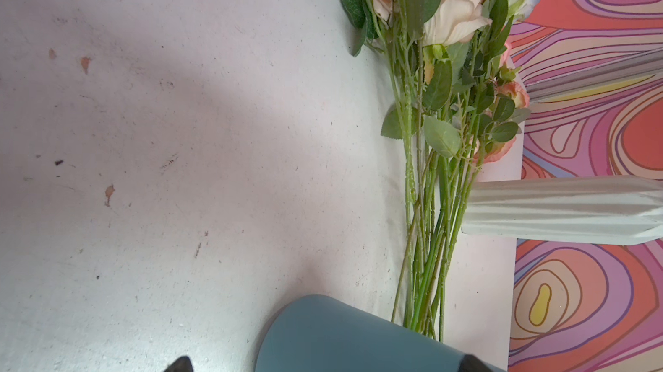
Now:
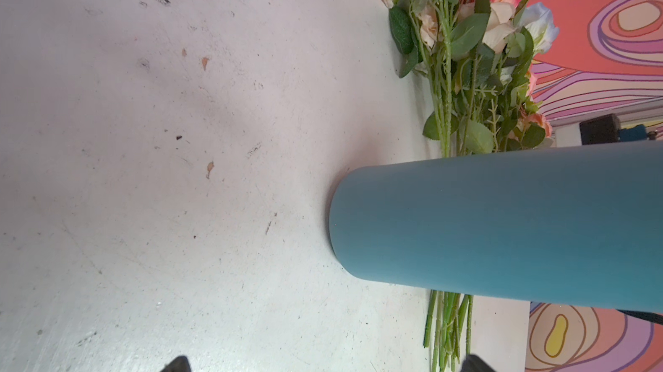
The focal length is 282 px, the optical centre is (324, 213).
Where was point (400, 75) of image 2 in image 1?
[354, 53]
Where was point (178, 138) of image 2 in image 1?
[58, 162]
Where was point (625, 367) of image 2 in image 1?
[606, 331]
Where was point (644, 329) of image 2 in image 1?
[625, 292]
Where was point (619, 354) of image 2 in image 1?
[600, 319]
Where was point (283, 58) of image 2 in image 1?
[199, 48]
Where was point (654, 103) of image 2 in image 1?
[638, 59]
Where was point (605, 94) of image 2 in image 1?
[588, 52]
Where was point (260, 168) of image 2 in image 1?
[180, 183]
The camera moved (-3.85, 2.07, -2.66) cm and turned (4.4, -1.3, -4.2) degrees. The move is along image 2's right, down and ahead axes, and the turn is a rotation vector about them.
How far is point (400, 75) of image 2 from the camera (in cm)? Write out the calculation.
In image 1: (354, 53)
Lens distortion: small, but non-square pixels can throw off triangulation
Estimated depth ≈ 31.8 cm
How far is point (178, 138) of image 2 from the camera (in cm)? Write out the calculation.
In image 1: (58, 162)
Lens distortion: small
With the camera's turn undone = (58, 162) rotated by (-4.4, 1.3, 4.2) degrees = (77, 167)
Parallax in x = 77 - 178 = -101 px
Pixels from centre = 77 - 324 = -247 px
Depth = (focal length · move right - pixels from centre · move ahead) / parallax = (282 · (-3.85) - (-247) · (-2.66)) / (-101) = (-1085.7 - 657.02) / (-101) = -1742.72 / (-101) = 17.3 cm
